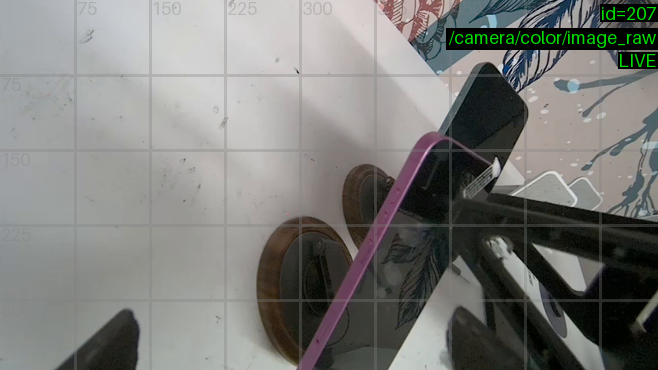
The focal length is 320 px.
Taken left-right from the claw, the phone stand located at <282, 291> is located 0.4 centimetres left.
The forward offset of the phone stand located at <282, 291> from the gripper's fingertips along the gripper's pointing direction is 8.6 centimetres.
